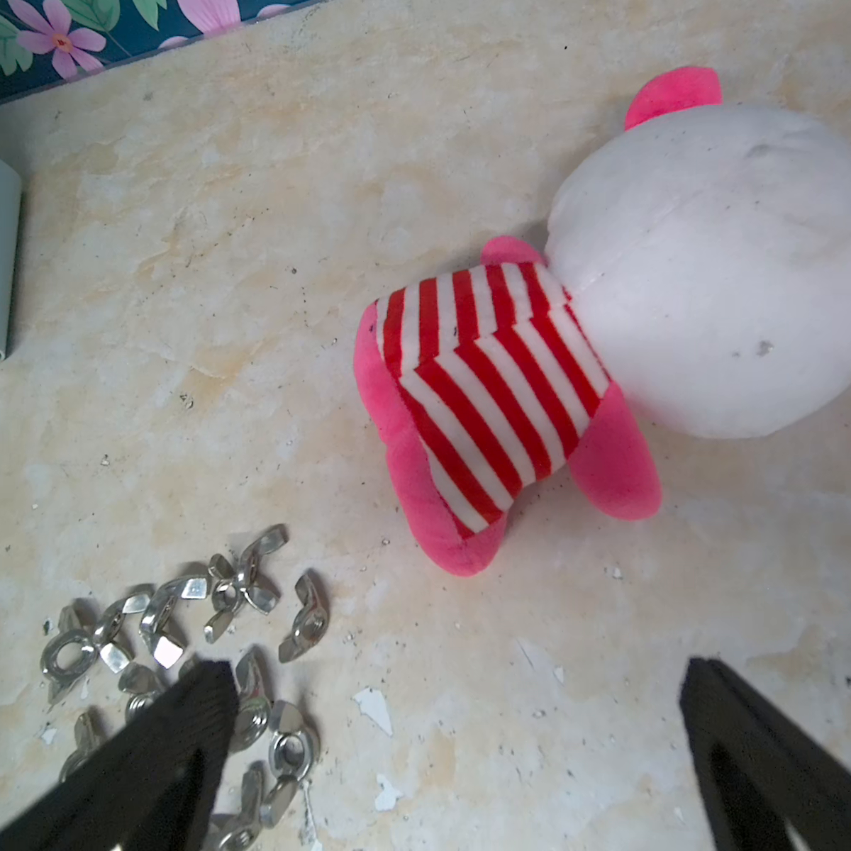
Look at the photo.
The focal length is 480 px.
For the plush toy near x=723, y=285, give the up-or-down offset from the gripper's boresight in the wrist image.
5.8 centimetres up
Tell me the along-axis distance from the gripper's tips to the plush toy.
About 7.8 centimetres
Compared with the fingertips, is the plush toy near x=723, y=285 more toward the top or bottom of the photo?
Top
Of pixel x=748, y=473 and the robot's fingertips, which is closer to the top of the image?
Pixel x=748, y=473
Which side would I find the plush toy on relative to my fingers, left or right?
Right
